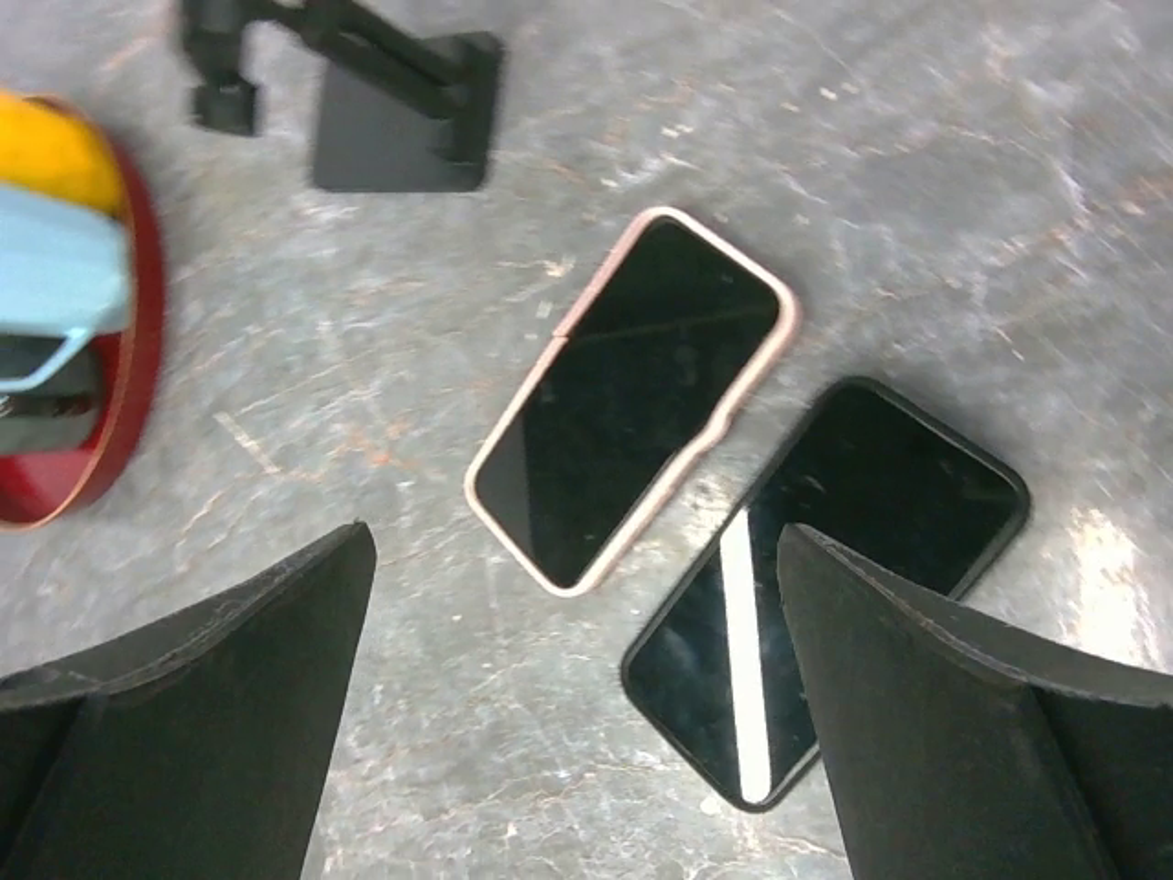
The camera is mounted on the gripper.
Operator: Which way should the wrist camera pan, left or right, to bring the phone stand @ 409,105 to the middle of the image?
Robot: left
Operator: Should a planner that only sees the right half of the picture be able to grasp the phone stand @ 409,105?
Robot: no
